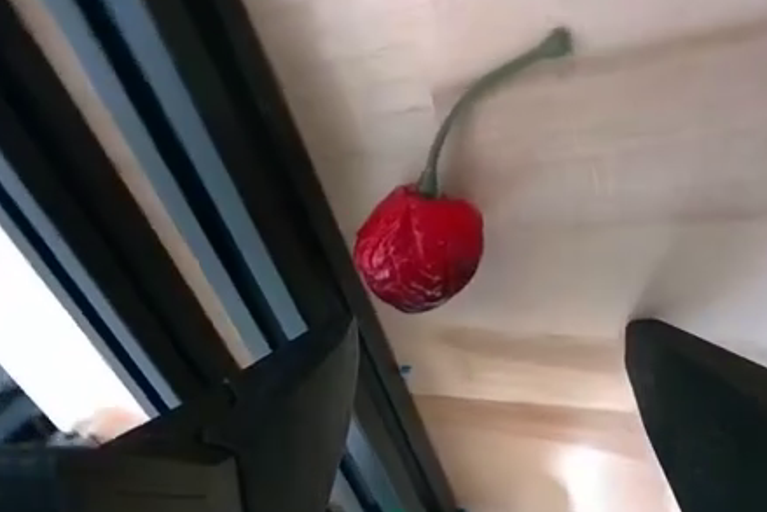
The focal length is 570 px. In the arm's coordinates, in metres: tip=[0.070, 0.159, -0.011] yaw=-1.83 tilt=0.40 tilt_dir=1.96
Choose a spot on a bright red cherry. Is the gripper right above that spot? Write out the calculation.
Bright red cherry: at (420, 249)
Where the gripper would land: (490, 314)
Error right in the image ≈ -0.011 m
Error up in the image ≈ 0.022 m
Image right, in the arm's axes = (cos(yaw), sin(yaw)) = (cos(-1.83), sin(-1.83)) = (-0.256, -0.967)
Image up, in the arm's axes = (-sin(yaw), cos(yaw)) = (0.967, -0.256)
Move = error right × image right + error up × image up = -0.011 × (-0.256, -0.967) + 0.022 × (0.967, -0.256) = (0.024, 0.005) m
Target = tip + move = (0.070, 0.159) + (0.024, 0.005) = (0.094, 0.164) m
Distance to move = √(0.024² + 0.005²) = 0.025 m
Lined up (within 0.02 m)? 0.025 ≥ 0.02, so no
